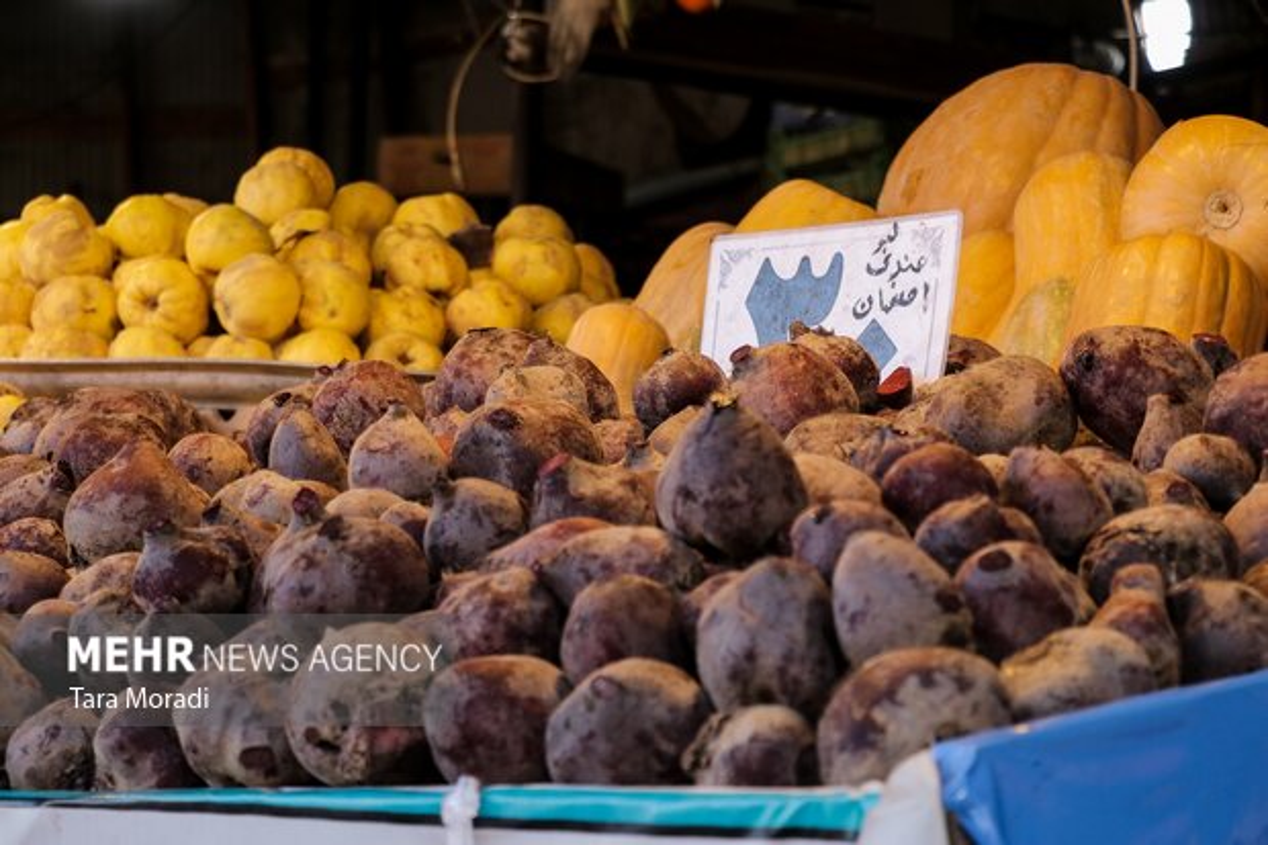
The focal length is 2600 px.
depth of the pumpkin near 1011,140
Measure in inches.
~119.3 inches
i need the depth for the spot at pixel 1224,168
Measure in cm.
~268.6 centimetres
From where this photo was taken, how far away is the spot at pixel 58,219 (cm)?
~383.7 centimetres
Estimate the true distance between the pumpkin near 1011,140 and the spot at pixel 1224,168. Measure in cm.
~38.9 centimetres
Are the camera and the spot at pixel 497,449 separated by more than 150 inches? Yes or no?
no
